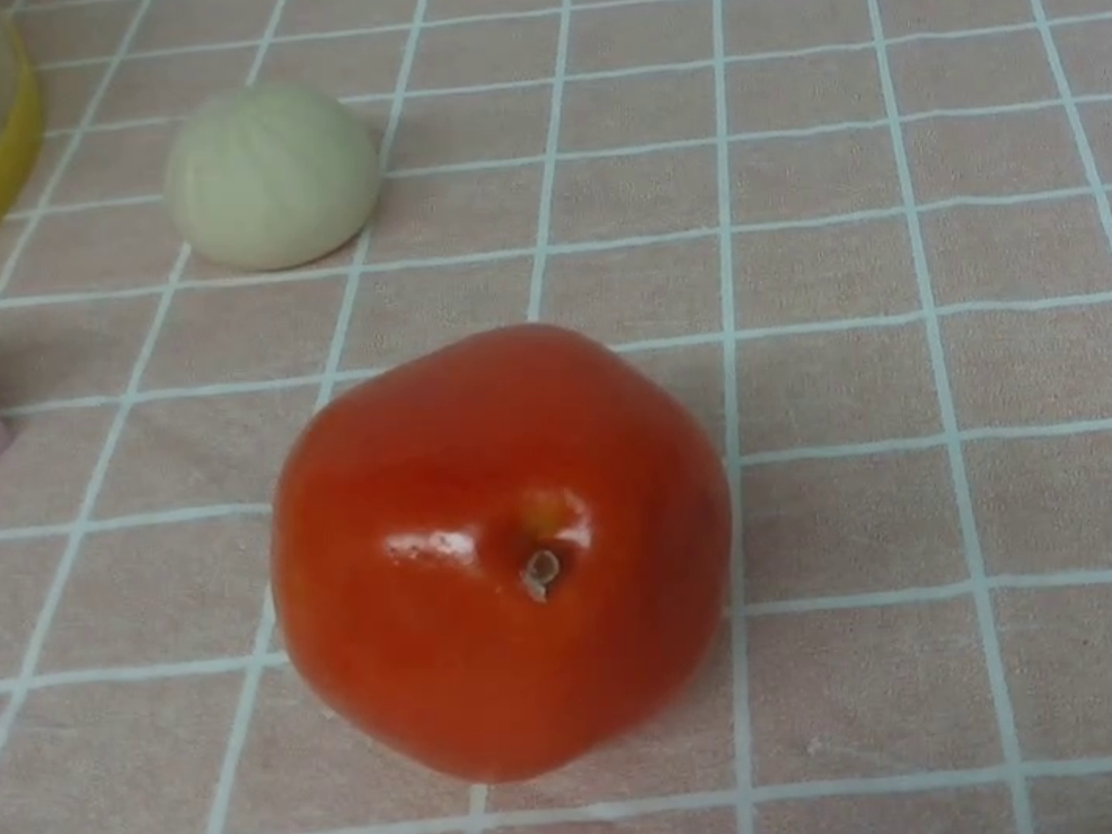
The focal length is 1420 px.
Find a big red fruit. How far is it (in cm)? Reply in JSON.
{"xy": [503, 490], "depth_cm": 22.2}
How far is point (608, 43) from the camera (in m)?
0.444
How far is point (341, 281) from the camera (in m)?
0.372
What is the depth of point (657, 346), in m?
0.347
